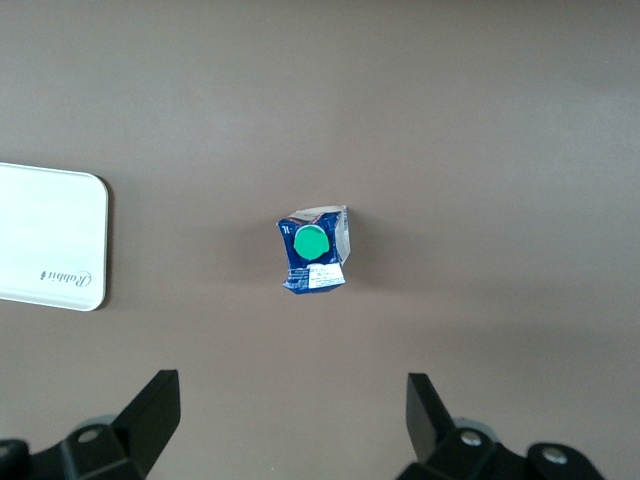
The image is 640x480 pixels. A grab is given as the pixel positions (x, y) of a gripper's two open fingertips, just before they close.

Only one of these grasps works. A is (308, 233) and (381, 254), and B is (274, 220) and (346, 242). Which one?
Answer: B

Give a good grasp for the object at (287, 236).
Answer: [[280, 256], [350, 248]]

